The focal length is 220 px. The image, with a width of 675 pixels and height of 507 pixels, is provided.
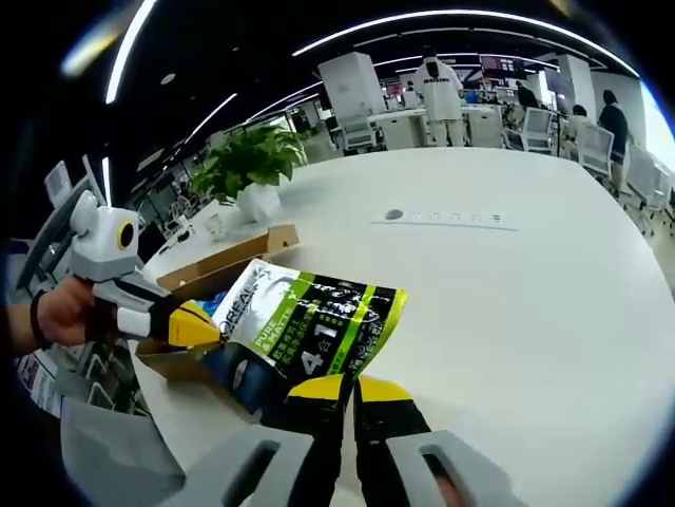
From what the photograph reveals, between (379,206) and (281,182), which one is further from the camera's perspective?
(281,182)

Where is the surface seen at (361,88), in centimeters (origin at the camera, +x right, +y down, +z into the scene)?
(29.2, -435.2, 392.1)

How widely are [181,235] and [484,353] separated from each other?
1384 millimetres

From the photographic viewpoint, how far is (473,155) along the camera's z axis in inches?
24.45

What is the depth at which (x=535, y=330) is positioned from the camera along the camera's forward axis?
186mm

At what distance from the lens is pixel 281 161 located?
588mm

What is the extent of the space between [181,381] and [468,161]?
3.095 feet

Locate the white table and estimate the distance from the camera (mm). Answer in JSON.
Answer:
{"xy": [528, 286], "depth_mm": 228}

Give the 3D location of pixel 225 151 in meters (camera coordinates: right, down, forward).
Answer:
(-0.335, -0.329, 0.471)

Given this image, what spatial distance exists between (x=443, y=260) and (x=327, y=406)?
292 millimetres

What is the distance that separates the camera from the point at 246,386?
0.13 m

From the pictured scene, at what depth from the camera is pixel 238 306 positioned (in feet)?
0.60

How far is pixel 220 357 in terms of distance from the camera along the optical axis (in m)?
0.15

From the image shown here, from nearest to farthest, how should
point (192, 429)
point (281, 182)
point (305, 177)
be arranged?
point (192, 429) → point (305, 177) → point (281, 182)

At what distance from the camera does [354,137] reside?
9.310 ft

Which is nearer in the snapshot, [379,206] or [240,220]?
[379,206]

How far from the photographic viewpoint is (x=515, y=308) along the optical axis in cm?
21.6

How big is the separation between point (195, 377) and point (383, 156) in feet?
3.12
